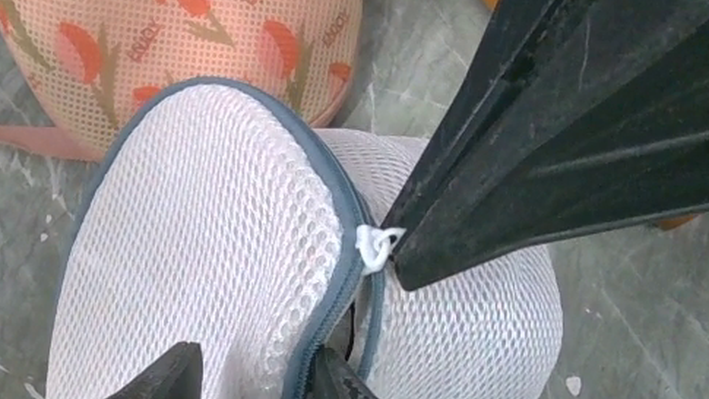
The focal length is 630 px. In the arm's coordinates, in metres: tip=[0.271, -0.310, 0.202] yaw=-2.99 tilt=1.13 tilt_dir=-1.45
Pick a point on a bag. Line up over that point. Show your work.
Bag: at (139, 9)
Going straight down, the gripper lands at: (256, 357)
Offset right in the picture ≈ -0.059 m
Offset up in the picture ≈ 0.185 m
Picture right, in the arm's axes = (cos(yaw), sin(yaw)) = (cos(-2.99), sin(-2.99)) = (-0.989, -0.151)
Picture up, in the arm's axes = (-sin(yaw), cos(yaw)) = (0.151, -0.989)
Move = offset right × picture right + offset up × picture up = -0.059 × (-0.989, -0.151) + 0.185 × (0.151, -0.989) = (0.086, -0.174) m
New position = tip + move = (0.271, -0.310) + (0.086, -0.174) = (0.357, -0.484) m
Distance to move = √(0.086² + (-0.174)²) = 0.194 m
Lined up to begin with (within 0.02 m)? 0.194 ≥ 0.02, so no
